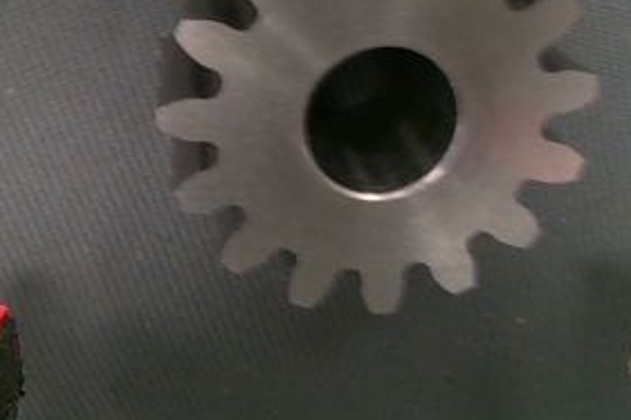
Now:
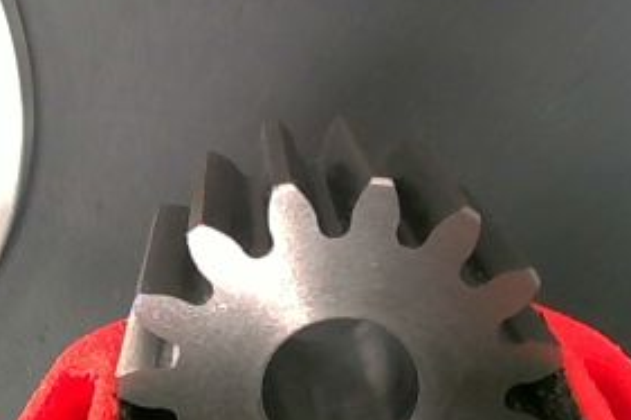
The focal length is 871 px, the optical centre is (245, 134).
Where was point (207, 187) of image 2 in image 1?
on the gripper
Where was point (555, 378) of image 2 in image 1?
on the gripper
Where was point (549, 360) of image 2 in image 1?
on the gripper
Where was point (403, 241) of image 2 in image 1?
on the gripper
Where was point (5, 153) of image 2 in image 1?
out of view
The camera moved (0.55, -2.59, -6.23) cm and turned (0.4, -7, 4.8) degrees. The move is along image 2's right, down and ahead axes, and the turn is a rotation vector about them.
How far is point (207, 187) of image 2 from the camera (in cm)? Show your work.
Match in image 1: it moves with the camera, so can't triangulate
Depth by eye ≈ 8.5 cm
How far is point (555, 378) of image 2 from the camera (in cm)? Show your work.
Match in image 1: it moves with the camera, so can't triangulate
Depth by eye ≈ 8.2 cm
